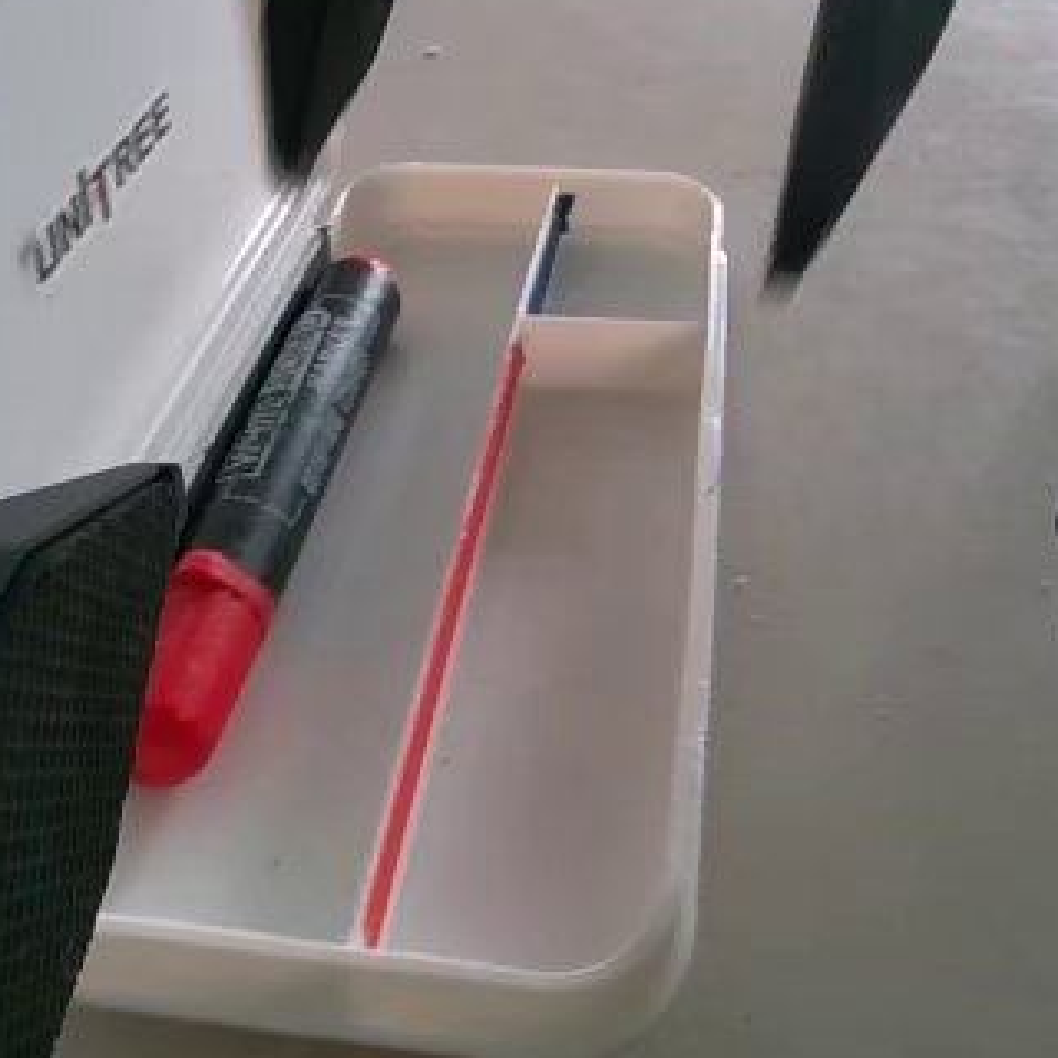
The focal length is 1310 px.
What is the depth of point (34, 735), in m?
0.07
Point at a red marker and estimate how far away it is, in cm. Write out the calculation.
Location: (233, 570)
Edge pixels: (207, 499), (302, 539)
Apparent size = sqrt((302 - 207)**2 + (539 - 499)**2) = 103 px
Real size ~ 1.7 cm
Depth = focal length * real size / apparent size = 1310 * 1.7 / 103 = 21.6 cm
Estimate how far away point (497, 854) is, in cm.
17.3
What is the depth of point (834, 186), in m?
0.16
